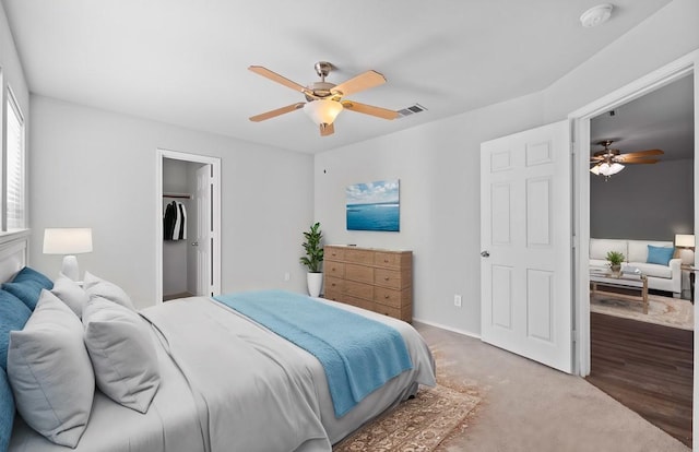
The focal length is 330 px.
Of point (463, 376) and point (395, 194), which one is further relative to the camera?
point (395, 194)

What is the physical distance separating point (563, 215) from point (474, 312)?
143 cm

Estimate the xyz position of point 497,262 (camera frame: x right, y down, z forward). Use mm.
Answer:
(1482, 366, 3350)

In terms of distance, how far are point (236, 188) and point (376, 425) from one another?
379 centimetres

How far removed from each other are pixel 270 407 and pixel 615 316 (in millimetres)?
4791

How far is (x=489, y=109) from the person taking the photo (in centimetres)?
360

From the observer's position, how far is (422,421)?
2074 millimetres

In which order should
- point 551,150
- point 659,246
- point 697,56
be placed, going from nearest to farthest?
point 697,56 < point 551,150 < point 659,246

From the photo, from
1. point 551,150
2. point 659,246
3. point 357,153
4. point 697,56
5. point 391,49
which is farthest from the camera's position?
point 659,246

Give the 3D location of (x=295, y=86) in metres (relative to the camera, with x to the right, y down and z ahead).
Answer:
(-0.37, -0.94, 2.27)

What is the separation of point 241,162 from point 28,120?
2.28m

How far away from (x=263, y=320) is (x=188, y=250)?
4.11 meters

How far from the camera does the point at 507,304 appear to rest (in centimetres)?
326

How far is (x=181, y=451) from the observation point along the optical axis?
4.13 feet

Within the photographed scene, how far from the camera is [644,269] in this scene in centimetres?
570

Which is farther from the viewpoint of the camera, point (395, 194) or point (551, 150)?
point (395, 194)

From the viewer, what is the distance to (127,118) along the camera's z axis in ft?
12.7

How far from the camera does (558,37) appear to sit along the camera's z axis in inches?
90.0

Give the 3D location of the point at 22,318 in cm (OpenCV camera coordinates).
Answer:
(-146, 41, 150)

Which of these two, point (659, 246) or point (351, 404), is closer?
point (351, 404)

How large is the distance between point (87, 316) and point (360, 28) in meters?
2.22

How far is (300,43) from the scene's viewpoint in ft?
7.62

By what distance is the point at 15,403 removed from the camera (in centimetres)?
112
